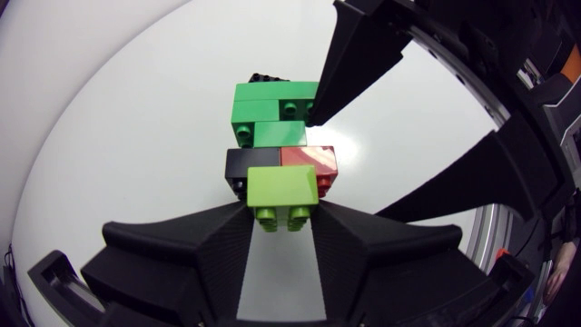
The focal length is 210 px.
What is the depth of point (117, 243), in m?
0.035
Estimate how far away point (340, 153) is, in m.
0.250
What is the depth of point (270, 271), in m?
0.189
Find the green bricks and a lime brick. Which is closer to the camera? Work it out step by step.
Green bricks: pixel (272, 104), depth ≈ 13.6 cm
Lime brick: pixel (283, 188), depth ≈ 9.1 cm
Depths: 9.1 < 13.6
Closer to the camera: lime brick
